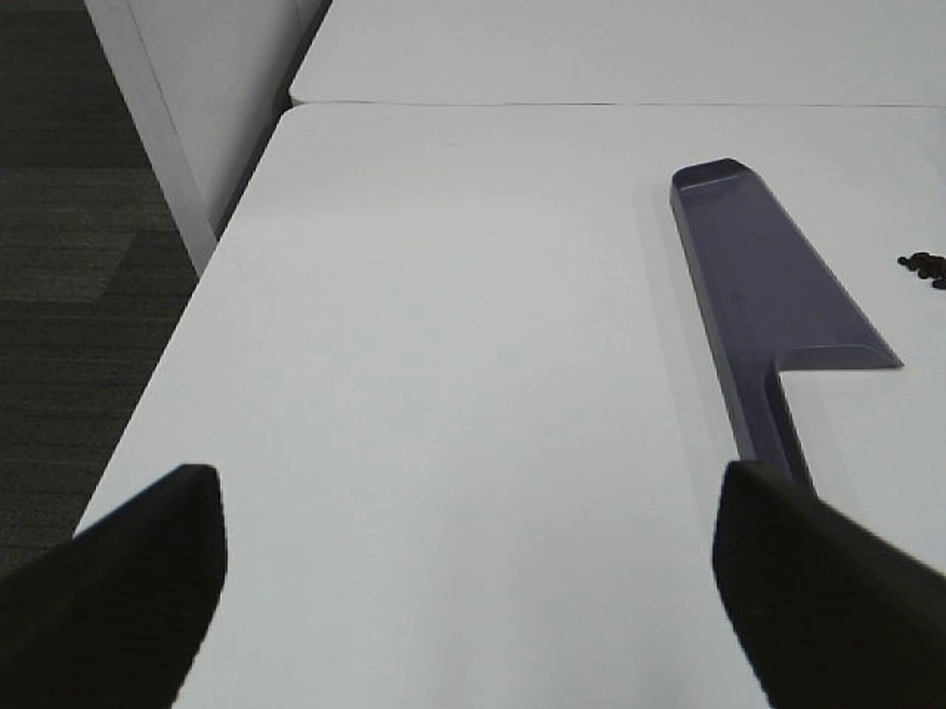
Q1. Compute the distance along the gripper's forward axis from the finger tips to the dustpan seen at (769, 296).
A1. Something like 379 millimeters.

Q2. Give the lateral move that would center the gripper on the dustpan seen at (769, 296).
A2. Looks like 214 millimeters right.

